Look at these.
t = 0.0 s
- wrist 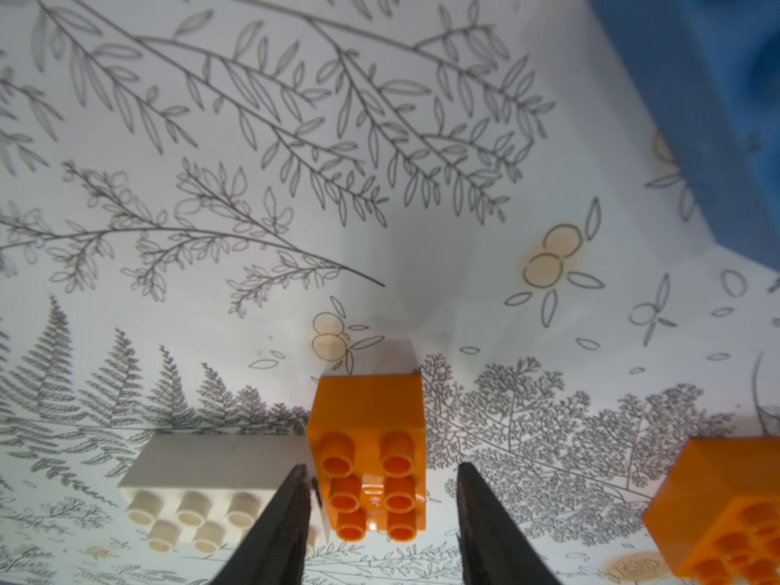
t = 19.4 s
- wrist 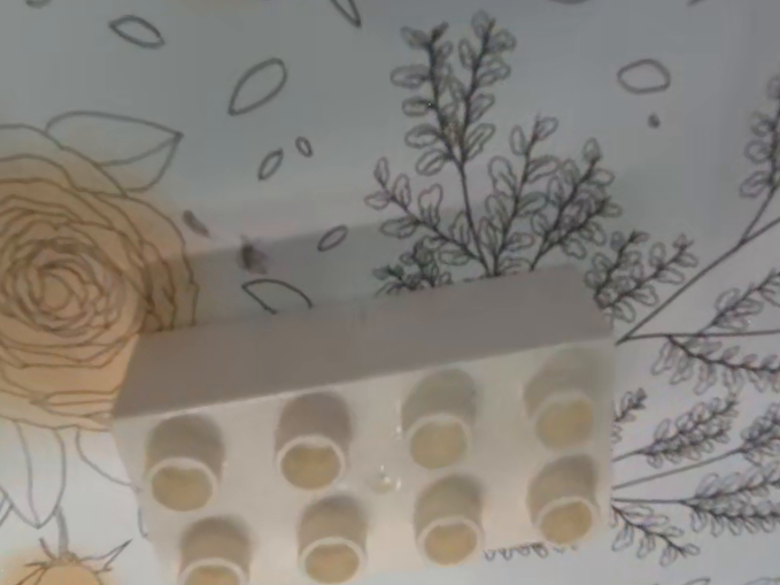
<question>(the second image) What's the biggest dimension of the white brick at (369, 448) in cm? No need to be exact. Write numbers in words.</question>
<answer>six centimetres</answer>
